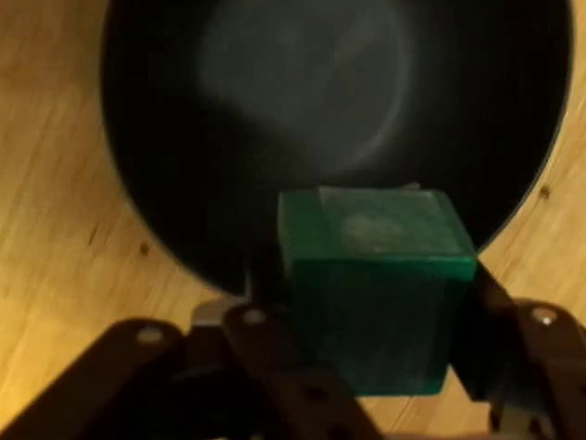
Input: What distance separates the black bowl at pixel (292, 67) from the camera? Tell me briefly.
Output: 292 mm, roughly.
Input: Which of the point at (16, 427) or the block at pixel (377, 316) is the shorter distance from the camera? Tell me briefly.
Output: The point at (16, 427), I think.
Input: Compute the depth of the point at (239, 189) in camera coordinates. Tell me briefly.
Output: Roughly 290 mm from the viewpoint.
Input: Find the distance between the black bowl at pixel (292, 67) and the block at pixel (377, 316). Tell me briefly.
Output: Approximately 171 mm.
Input: I need to know: is the point at (56, 233) nearer the camera than the point at (129, 352) is?
Output: No
Input: Is the camera more than 600 mm away from the point at (251, 129)?
Output: No
